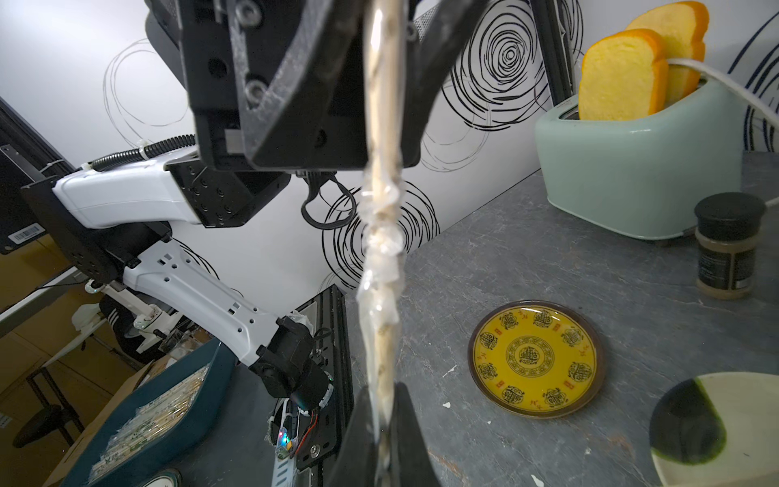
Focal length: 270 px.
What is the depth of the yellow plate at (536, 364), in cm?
32.8
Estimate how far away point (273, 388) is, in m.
0.396
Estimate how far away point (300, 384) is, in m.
0.418
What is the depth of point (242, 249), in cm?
67.6
